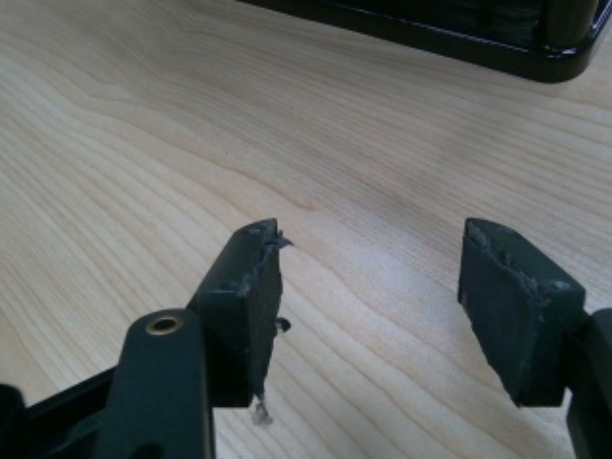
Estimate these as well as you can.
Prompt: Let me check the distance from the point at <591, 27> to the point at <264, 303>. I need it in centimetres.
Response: They're about 14.9 centimeters apart.

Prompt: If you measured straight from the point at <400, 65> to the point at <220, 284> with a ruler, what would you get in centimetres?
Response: Approximately 14.3 centimeters.

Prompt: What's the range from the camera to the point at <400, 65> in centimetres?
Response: That's 17.8 centimeters.

